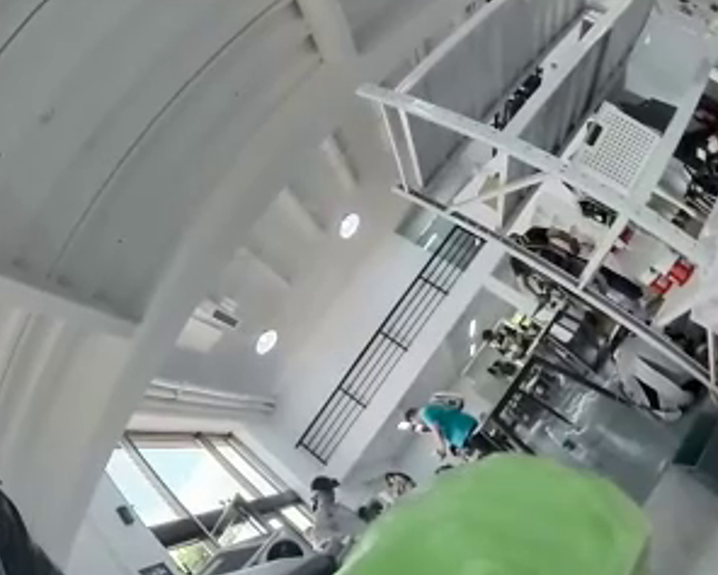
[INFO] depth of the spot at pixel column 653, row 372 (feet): 3.9
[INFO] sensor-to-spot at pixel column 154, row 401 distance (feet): 16.6
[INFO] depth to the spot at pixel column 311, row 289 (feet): 24.2
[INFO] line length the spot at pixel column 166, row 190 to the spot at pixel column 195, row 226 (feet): 0.8
